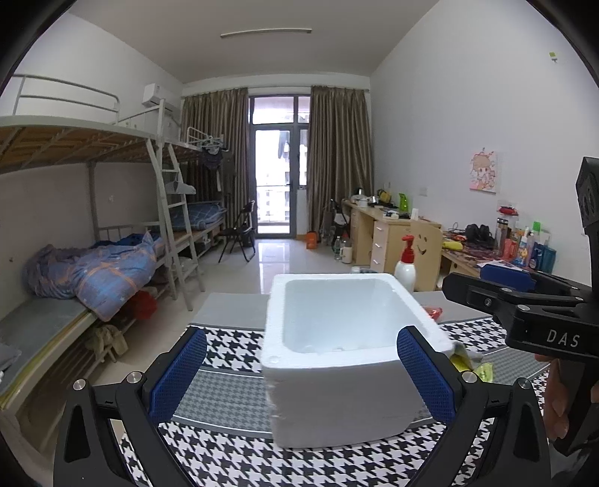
Work out how far point (x=433, y=151) is from the camera's viewpoint. Measure in m. Round it.
1.8
Estimate the distance that separates point (x=482, y=203) and point (x=263, y=157). Measure in m. Round it.
3.5
Measure the straight-line distance from point (x=225, y=396) to point (x=433, y=151). Measure in m. Round it.
2.5
